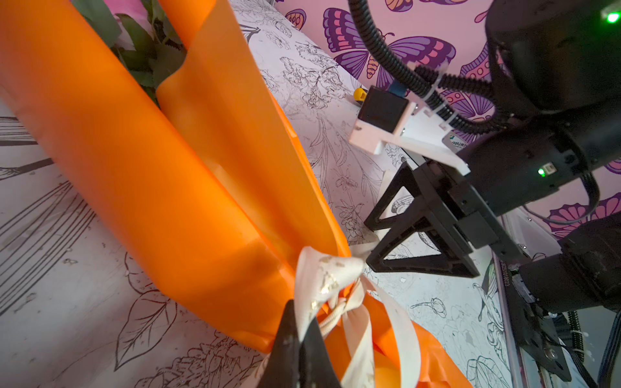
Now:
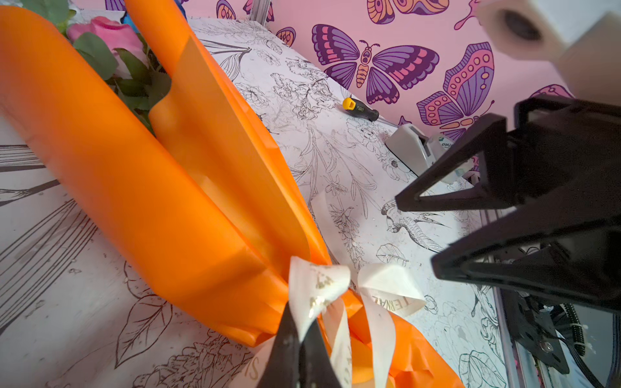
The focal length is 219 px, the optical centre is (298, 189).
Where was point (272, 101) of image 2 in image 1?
[281, 87]
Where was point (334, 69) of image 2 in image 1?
[345, 57]
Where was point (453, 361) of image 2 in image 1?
[462, 366]
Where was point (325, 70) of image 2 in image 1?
[335, 57]
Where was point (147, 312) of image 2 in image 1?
[150, 309]
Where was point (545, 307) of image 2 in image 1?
[550, 313]
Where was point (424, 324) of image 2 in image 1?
[434, 327]
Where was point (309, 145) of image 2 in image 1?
[319, 136]
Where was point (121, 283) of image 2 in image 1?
[122, 276]
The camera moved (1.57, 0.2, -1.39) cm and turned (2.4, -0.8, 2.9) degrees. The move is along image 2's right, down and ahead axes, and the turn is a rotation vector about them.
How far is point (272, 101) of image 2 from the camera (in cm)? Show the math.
Same point in image 1: (281, 87)
Lens distortion: small, but non-square pixels can throw off triangulation
Depth by eye ≈ 38.2 cm
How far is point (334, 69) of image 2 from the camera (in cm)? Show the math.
Same point in image 1: (345, 57)
Lens distortion: small, but non-square pixels can throw off triangulation
Depth by eye ≈ 62.2 cm
